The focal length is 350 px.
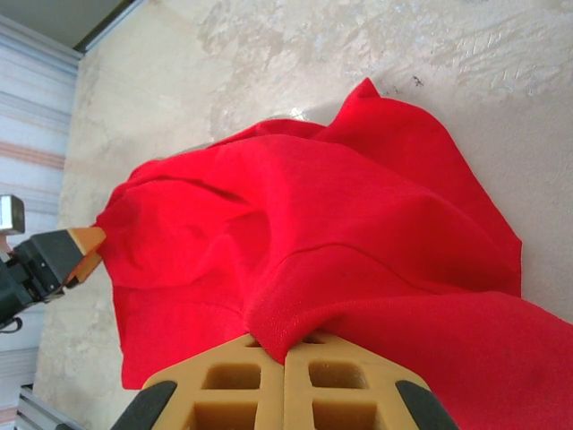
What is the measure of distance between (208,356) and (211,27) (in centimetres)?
49.8

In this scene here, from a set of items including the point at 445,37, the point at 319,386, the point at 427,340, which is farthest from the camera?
the point at 445,37

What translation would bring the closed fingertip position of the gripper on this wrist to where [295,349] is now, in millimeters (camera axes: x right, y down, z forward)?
(2, -5, -18)

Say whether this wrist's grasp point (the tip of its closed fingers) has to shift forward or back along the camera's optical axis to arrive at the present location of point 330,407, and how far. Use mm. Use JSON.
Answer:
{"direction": "back", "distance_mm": 35}

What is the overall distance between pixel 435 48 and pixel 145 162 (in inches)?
16.16

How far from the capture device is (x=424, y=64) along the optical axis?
0.275 meters

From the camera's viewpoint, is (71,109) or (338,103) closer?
(338,103)

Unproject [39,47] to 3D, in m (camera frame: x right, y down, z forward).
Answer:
(-0.543, -0.368, 0.777)

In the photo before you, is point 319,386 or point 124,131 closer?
point 319,386

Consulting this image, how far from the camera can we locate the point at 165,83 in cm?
53.1

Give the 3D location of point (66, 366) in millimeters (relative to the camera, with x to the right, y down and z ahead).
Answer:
(-368, 260, 590)

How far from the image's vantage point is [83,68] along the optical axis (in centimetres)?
77.8

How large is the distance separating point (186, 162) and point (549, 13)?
0.335 metres

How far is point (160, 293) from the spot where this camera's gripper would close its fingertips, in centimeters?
36.6

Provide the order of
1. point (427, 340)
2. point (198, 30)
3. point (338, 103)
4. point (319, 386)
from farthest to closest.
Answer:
1. point (198, 30)
2. point (338, 103)
3. point (427, 340)
4. point (319, 386)

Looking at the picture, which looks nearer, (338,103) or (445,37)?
(445,37)

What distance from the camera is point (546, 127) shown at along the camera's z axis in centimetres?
21.8

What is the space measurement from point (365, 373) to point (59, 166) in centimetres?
91.4

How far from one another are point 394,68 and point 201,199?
0.735 ft

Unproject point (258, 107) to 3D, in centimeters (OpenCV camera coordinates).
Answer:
(-2.9, -11.7, 39.0)

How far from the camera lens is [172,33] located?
542 millimetres

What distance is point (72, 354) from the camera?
0.583 meters

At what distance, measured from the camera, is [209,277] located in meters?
0.367

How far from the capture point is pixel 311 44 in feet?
1.165

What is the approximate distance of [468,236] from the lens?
0.659 ft

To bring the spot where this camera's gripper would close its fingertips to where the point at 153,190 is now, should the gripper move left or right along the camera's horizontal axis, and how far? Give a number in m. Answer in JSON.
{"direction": "left", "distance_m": 0.159}

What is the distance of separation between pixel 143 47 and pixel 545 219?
2.053 feet
